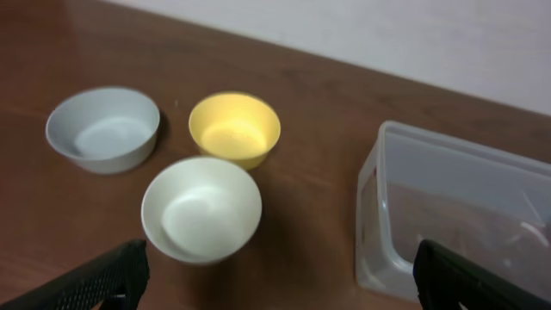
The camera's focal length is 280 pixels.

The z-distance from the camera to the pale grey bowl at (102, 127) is 37.8 cm.
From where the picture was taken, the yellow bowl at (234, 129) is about 42.1 cm away.
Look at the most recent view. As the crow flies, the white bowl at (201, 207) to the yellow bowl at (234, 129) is 13.8 cm.
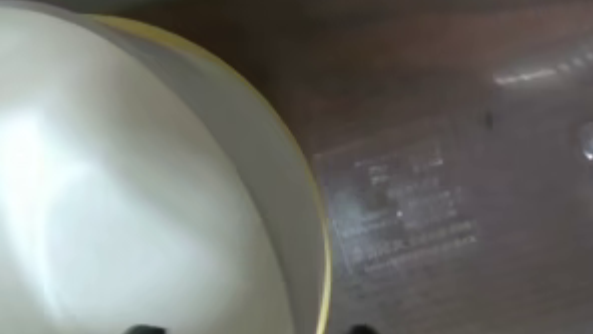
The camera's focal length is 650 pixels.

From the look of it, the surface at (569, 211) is 19.9 cm from the camera.
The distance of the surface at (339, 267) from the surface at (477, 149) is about 5.4 cm.
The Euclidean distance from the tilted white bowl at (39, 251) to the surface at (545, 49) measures 15.6 cm.
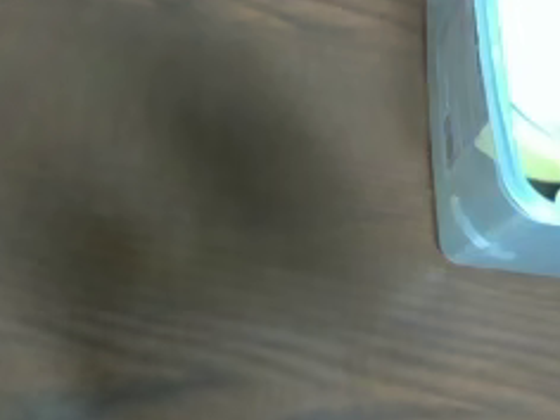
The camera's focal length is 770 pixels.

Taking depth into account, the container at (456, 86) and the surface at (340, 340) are 12.3 cm apart.
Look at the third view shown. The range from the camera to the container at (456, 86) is 34.8 cm.
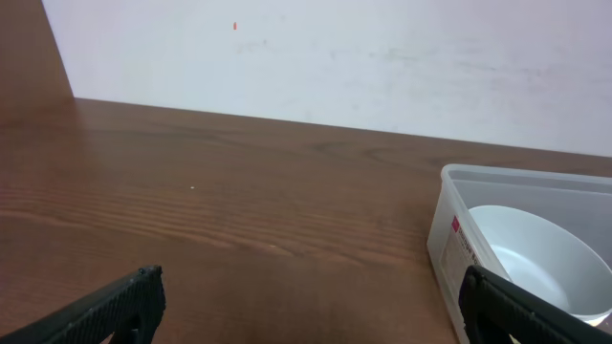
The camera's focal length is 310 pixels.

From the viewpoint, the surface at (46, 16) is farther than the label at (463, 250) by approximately 31.3 cm.
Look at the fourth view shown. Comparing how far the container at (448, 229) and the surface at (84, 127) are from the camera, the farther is the surface at (84, 127).
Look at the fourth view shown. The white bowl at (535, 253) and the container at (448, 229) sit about 9.5 cm from each other.
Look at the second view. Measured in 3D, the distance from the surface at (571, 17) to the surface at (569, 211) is 5.7 cm.
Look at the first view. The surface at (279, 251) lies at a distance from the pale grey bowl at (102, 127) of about 28.7 cm.
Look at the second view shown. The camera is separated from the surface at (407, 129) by 19.7 cm.
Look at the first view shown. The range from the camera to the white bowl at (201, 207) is 32.9 cm.
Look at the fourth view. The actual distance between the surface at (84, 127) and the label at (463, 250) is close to 60.3 cm.
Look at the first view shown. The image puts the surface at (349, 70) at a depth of 58.5 cm.
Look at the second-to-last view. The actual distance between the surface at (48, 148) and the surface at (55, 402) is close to 11.6 cm.
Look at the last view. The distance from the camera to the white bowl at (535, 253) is 29.4 cm.
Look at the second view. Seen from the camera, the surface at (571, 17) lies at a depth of 19.4 cm.
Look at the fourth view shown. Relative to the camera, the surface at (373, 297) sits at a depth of 28.6 cm.
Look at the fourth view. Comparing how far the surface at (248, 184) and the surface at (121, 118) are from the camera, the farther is the surface at (121, 118).
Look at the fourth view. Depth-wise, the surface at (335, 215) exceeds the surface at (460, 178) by 7.4 cm.
